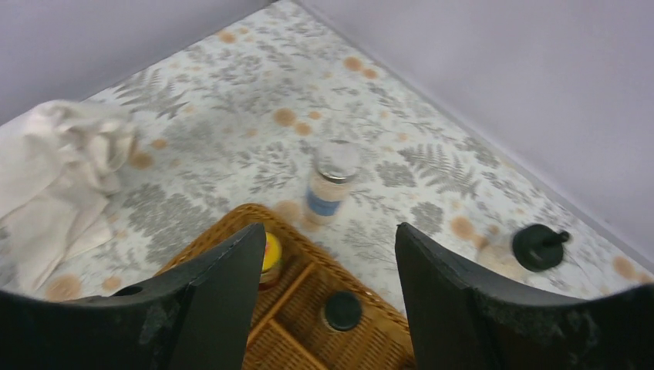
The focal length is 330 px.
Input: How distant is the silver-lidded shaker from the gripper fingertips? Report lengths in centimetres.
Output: 24.1 centimeters.
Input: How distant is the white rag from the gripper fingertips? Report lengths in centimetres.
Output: 44.7 centimeters.
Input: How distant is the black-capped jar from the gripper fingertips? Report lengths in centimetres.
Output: 23.0 centimeters.
